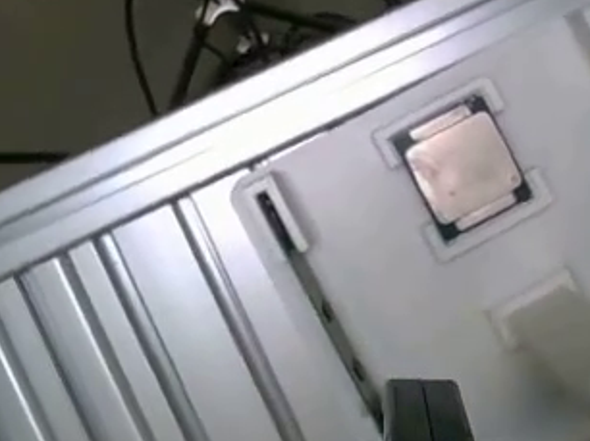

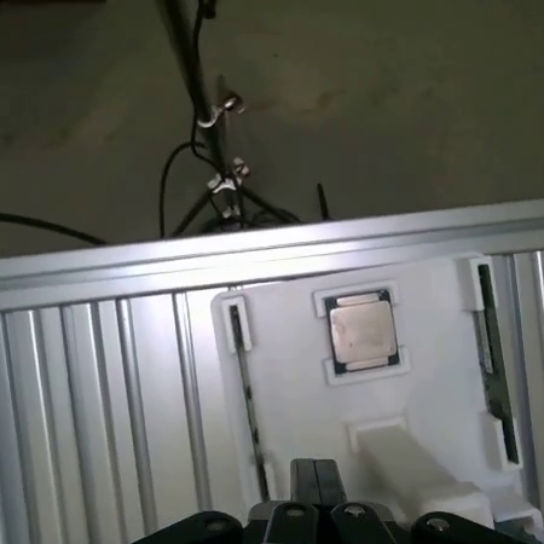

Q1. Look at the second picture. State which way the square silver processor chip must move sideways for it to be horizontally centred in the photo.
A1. left

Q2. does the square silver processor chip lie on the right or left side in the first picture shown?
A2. right

